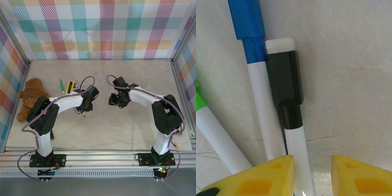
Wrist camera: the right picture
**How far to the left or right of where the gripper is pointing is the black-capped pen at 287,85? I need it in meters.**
0.011 meters left.

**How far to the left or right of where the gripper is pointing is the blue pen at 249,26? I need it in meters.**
0.027 meters left.

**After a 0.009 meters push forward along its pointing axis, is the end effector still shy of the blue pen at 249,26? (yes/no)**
Yes.

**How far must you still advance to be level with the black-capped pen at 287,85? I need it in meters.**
About 0.013 meters.

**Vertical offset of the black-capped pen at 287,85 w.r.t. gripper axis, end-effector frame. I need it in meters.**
0.034 meters up.

